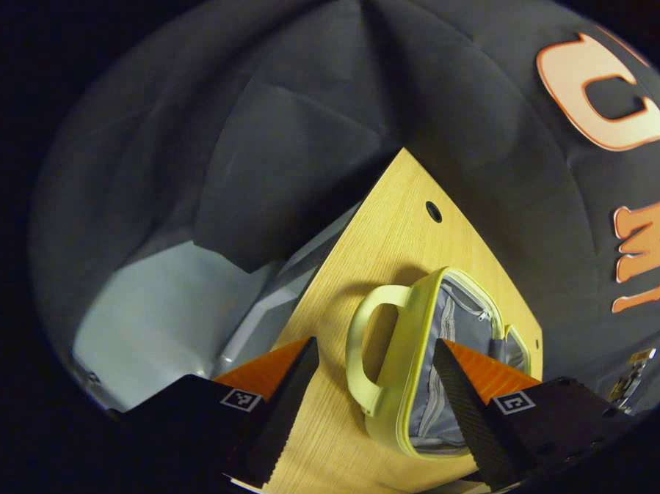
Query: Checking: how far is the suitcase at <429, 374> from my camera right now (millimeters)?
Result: Approximately 217 mm.
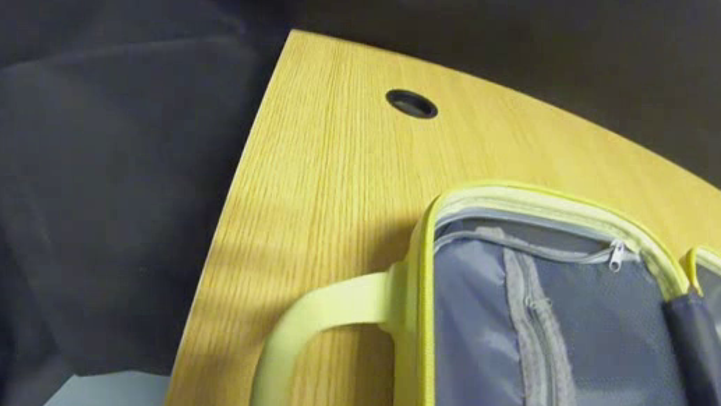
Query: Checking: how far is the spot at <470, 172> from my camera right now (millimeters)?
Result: Approximately 423 mm.
